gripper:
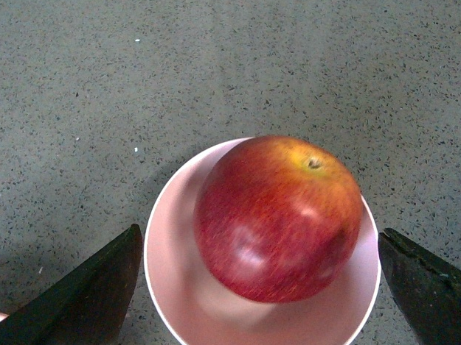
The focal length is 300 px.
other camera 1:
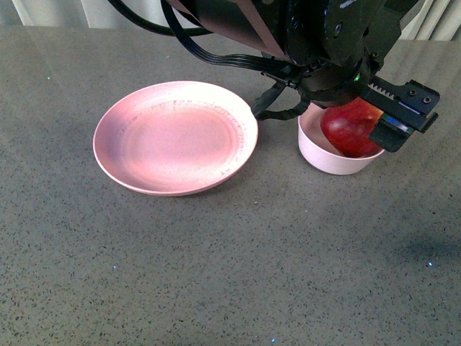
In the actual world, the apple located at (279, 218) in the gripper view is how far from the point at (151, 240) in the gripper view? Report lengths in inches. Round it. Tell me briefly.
Around 3 inches, point to point.
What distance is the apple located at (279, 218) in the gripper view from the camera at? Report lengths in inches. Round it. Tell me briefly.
4 inches, roughly.
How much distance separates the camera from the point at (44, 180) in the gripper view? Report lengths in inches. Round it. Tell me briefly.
I'd say 9 inches.
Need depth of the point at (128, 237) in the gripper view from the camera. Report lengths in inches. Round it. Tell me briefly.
The point at (128, 237) in the gripper view sits about 4 inches away.
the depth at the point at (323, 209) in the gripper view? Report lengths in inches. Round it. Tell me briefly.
4 inches from the camera.
